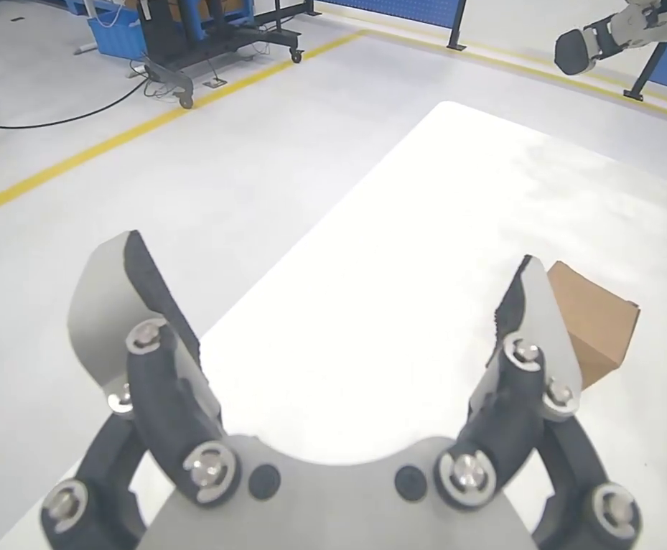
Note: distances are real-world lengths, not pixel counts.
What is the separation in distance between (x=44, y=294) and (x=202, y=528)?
1366mm

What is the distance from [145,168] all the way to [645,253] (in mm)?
1727

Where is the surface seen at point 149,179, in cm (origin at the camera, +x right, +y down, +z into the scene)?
(-80.0, -41.5, 146.1)

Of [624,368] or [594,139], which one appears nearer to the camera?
[624,368]

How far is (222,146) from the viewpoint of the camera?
1648 millimetres

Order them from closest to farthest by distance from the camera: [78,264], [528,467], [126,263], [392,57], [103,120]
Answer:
[126,263]
[528,467]
[78,264]
[103,120]
[392,57]

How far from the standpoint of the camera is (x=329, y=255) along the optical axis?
42.5cm

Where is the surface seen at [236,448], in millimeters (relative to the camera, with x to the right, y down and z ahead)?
(-18, 32, 66)

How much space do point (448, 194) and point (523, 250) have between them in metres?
0.136

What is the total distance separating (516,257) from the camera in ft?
1.467

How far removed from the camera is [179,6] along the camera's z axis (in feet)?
6.272

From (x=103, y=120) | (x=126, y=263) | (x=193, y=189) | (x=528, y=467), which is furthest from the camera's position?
(x=103, y=120)

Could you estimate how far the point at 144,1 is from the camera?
169.0cm

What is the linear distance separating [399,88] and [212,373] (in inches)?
91.28

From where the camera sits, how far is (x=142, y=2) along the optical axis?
1.688 metres

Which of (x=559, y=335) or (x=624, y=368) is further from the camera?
(x=624, y=368)

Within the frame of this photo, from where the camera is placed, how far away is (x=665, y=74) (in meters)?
2.109

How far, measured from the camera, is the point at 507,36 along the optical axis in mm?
2479

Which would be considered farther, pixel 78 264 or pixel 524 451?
pixel 78 264

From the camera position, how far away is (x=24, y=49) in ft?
7.897

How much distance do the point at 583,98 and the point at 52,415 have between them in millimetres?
3265

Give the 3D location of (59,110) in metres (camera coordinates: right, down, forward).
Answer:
(-1.547, -0.921, 1.812)

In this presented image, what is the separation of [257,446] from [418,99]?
2377mm
